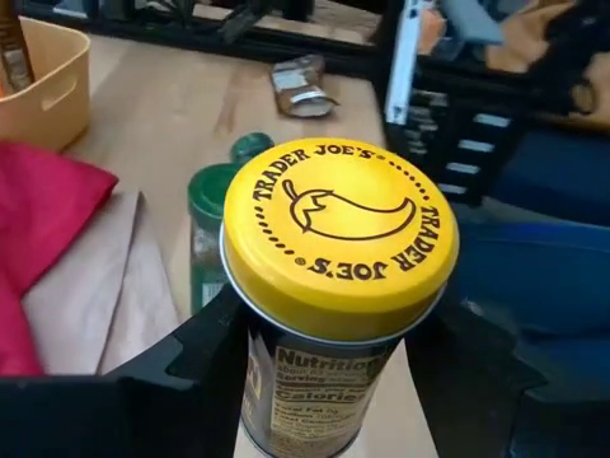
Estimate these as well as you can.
Who is nearer to the camera, the yellow-lidded spice jar seen at 338,235 or the spot at 268,76?
=> yellow-lidded spice jar seen at 338,235
What is the distance between the camera and the spot at 566,155? Give it in m. No need to be exact. Leave out the unit.
=> 1.10
I need to know: is the spot at 589,174 over 2 m from the camera? Answer yes or no.
=> no
Checking: how far is the spot at 369,194 from my camera right now? Give it in m. No need to be exact. Leave out the unit.
=> 0.08
Is the spot at 601,358 more distant from the camera than 0.7 m? Answer yes or no.
=> no
Estimate, in the real 3D scene, the distance from the spot at 601,358 to the yellow-lidded spice jar seen at 338,235. Give it in m. No need to be exact. Leave out the unit.
=> 0.56
What is the true 3D distance from the spot at 220,42 to the spot at 369,194? Give it in m. No need to be exact. Leave out the unit.
=> 0.55
If I'm looking through this camera, how far away is the spot at 142,358? Give it in m. No need to be exact. Leave out the unit.
=> 0.07
